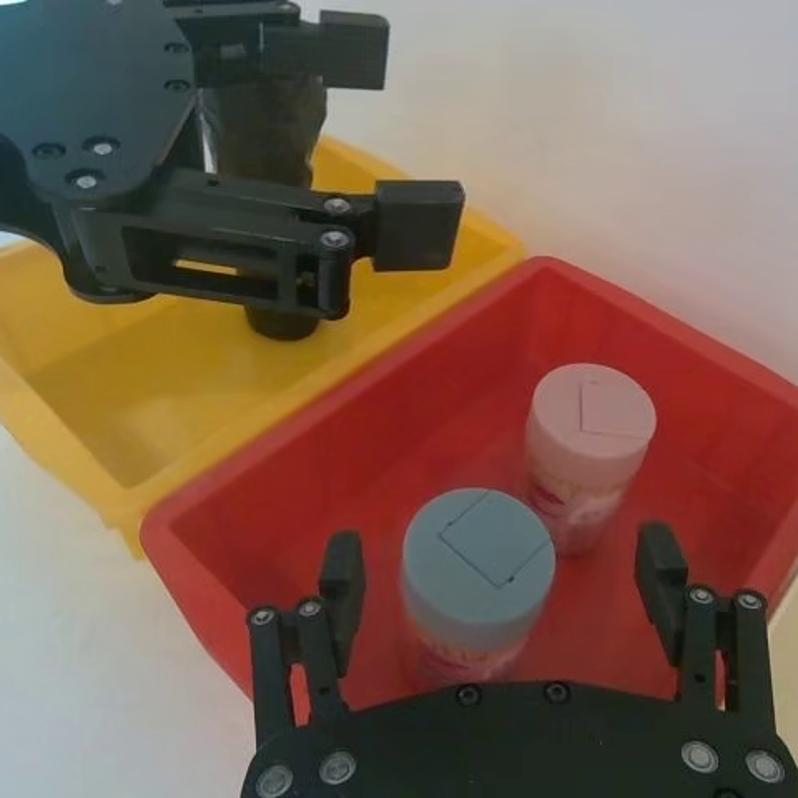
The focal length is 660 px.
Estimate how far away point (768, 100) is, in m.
0.266
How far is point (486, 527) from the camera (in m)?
0.215
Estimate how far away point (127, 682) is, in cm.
25.4
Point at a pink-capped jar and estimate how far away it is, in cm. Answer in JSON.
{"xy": [592, 419], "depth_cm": 25.5}
